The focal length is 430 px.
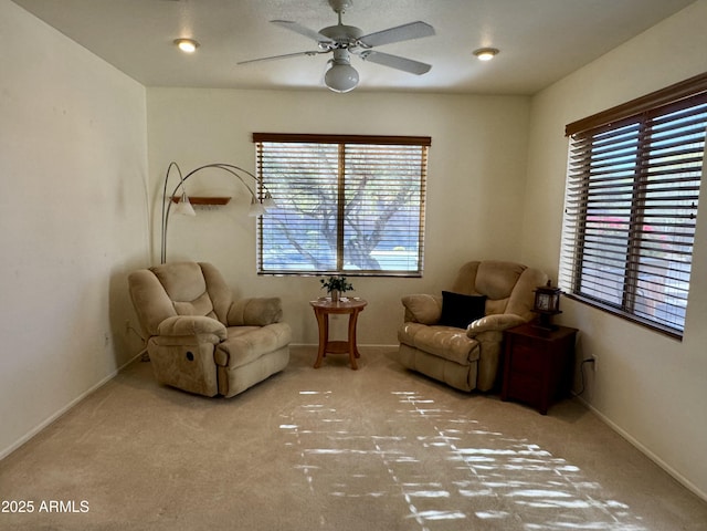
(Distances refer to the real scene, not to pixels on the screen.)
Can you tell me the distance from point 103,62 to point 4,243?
181 centimetres

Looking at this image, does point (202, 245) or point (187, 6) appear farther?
point (202, 245)

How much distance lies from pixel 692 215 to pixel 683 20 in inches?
43.4

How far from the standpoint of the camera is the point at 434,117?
4.39m

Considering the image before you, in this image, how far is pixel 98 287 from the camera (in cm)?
345

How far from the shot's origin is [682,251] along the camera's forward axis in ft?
8.05

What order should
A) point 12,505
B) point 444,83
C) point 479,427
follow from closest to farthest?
point 12,505
point 479,427
point 444,83

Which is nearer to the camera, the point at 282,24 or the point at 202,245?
the point at 282,24

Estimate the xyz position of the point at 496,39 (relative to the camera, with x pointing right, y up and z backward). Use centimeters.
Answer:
(96, 152, -289)

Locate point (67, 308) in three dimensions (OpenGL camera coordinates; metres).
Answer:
(-2.03, -0.30, -3.05)

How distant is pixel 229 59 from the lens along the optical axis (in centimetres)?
338

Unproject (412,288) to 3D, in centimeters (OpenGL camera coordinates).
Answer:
(63, -24, -456)

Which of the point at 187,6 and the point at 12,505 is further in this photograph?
the point at 187,6

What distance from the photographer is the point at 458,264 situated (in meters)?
4.55

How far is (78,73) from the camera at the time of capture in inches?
124

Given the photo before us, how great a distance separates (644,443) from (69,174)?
4219 millimetres

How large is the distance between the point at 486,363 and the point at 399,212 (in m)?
1.82

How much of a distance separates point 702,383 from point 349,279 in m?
2.99

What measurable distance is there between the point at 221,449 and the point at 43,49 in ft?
9.12

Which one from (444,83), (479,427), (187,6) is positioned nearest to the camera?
(187,6)

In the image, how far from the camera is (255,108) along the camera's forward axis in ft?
14.2

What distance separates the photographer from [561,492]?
2.24 metres

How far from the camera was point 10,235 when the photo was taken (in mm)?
2504
